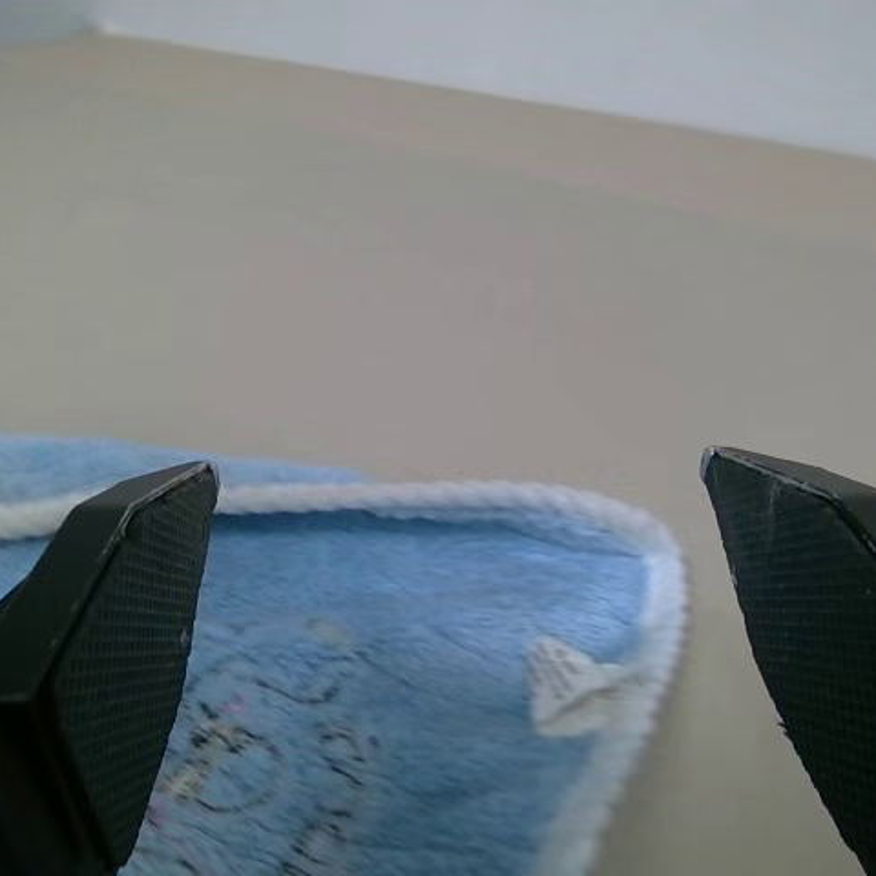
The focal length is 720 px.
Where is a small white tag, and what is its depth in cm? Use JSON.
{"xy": [573, 688], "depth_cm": 14.0}
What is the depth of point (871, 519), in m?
0.07
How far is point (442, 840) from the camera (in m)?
0.12
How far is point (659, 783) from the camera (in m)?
0.13
